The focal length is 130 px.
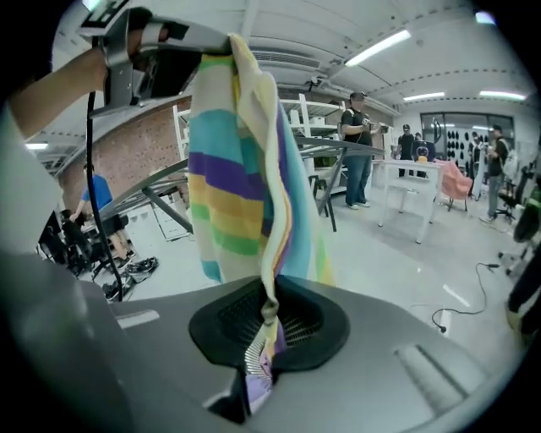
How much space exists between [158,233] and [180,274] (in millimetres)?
1060

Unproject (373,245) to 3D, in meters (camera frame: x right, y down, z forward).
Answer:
(0.983, 0.312, 1.047)

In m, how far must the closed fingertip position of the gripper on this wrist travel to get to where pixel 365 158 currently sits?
2.202

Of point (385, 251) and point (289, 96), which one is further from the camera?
point (289, 96)

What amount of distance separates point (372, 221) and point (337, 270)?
1.014 meters

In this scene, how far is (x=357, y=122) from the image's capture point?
1.324 meters

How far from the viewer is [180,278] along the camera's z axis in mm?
1027

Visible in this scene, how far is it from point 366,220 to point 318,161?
176.8 cm

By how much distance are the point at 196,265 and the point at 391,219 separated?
250.3cm

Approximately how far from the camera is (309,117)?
239.1cm

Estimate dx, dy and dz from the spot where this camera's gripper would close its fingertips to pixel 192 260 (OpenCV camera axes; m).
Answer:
(-0.925, 0.492, 1.182)

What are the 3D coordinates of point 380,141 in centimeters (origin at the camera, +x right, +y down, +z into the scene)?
(365.0, -244.6, 321.2)

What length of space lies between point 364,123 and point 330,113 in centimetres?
150.2

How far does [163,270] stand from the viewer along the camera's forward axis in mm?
1151

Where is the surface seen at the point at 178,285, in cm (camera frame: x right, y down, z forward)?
(-88.0, 67.0, 94.5)

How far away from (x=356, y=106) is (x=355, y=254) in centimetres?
199.2

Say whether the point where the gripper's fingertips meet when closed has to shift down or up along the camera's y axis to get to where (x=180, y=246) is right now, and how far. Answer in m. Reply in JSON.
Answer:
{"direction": "down", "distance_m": 0.432}

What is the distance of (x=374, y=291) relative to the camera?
0.646m

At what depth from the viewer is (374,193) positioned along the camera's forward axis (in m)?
2.466

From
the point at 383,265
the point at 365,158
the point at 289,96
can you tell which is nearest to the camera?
the point at 383,265

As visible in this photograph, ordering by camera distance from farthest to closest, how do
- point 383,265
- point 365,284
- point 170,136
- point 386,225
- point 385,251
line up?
1. point 170,136
2. point 386,225
3. point 385,251
4. point 383,265
5. point 365,284

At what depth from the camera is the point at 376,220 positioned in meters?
1.444

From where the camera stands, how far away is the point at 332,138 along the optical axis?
7.043ft

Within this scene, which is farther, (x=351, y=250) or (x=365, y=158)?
(x=365, y=158)

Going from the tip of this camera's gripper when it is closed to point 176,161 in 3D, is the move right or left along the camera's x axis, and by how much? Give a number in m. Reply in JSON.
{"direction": "left", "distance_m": 1.802}

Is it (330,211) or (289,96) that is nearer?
(330,211)

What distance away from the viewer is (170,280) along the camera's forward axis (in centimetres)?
100.6
